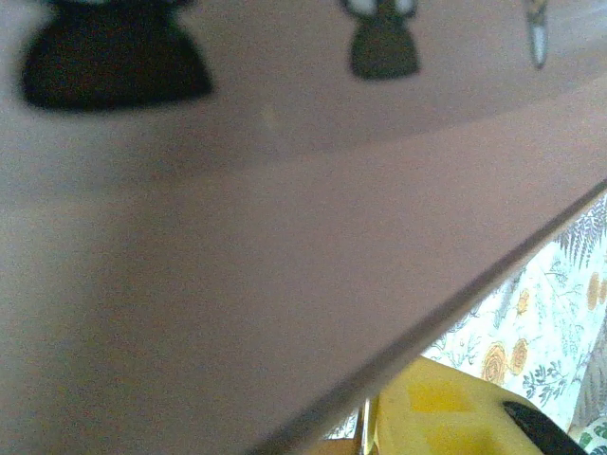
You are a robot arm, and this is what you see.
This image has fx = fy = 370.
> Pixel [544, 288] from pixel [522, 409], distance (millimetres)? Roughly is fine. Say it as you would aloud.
Two hundred sixty-five millimetres.
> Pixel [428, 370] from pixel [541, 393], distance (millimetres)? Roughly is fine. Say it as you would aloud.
Two hundred ninety-one millimetres.
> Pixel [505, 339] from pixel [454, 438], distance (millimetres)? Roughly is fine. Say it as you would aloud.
Two hundred thirteen millimetres.
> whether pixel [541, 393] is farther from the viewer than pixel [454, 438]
Yep.
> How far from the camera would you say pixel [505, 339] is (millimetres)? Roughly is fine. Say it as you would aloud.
Two hundred forty millimetres.
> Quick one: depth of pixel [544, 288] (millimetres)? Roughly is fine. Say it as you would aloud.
Two hundred eighty-one millimetres.
